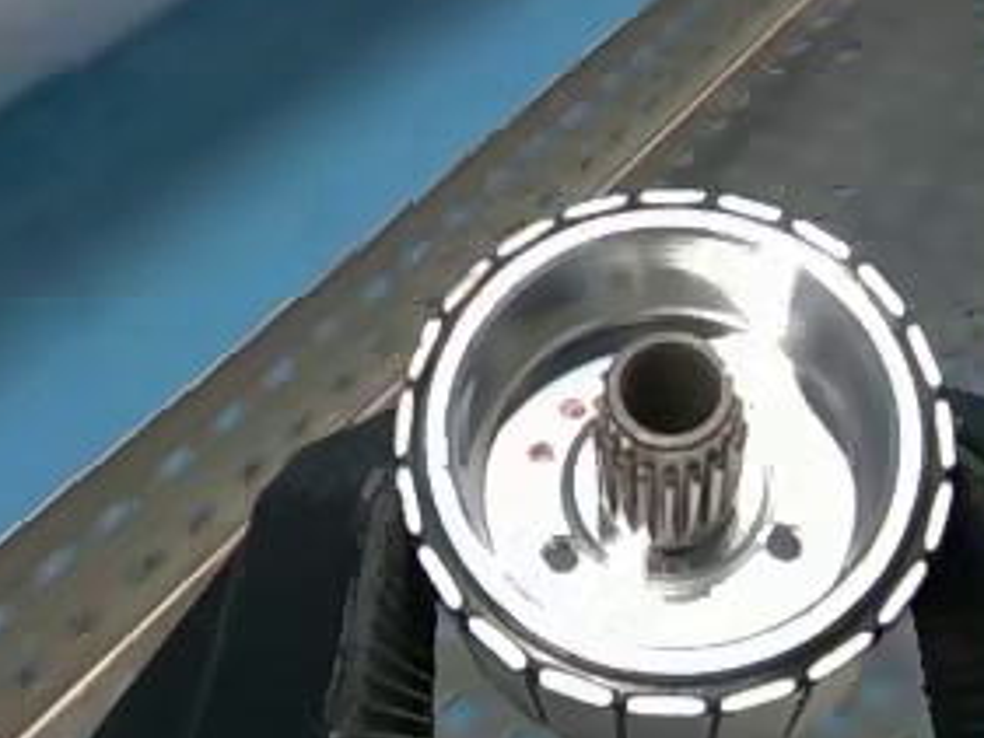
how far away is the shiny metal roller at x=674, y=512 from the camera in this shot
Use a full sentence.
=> In camera coordinates, the shiny metal roller at x=674, y=512 has a depth of 8.5 centimetres.
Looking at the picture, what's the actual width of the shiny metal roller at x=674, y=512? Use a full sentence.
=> A grasp on the shiny metal roller at x=674, y=512 requires a jaw opening of about 3.4 centimetres.
